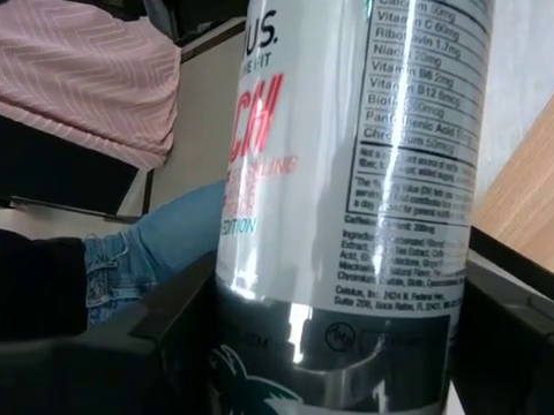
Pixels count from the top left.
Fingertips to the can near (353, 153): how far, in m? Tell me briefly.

Around 0.049 m, I'd say.

